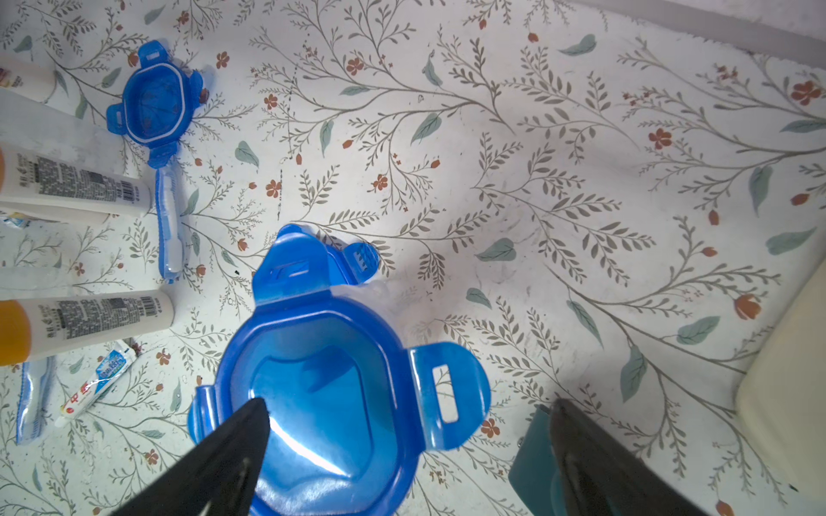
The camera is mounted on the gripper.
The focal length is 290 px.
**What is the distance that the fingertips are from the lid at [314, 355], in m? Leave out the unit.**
0.042

